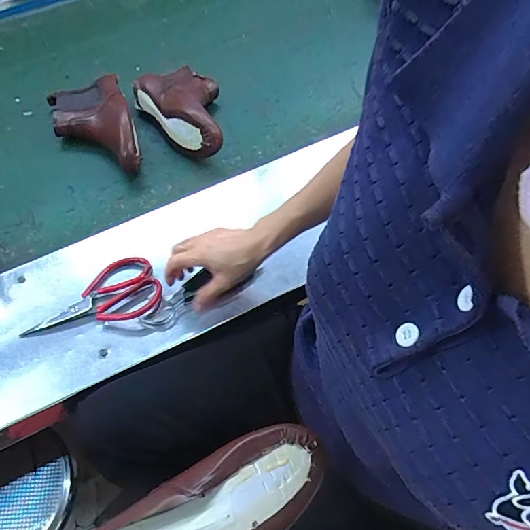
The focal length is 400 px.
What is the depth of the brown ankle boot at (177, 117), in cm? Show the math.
Opposite edges: (185, 65), (185, 155)
Physical size ~ 17.1 cm
Size in pixels = 155 - 65 = 90 px
Distance from the camera = focal length * physical size / size in pixels = 400 * 17.1 / 90 = 76.0 cm
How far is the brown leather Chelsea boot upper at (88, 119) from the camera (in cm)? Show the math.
Opposite edges: (100, 77), (133, 176)
Physical size ~ 19.7 cm
Size in pixels = sqrt((133 - 100)**2 + (176 - 77)**2) = 104 px
Distance from the camera = focal length * physical size / size in pixels = 400 * 19.7 / 104 = 75.8 cm
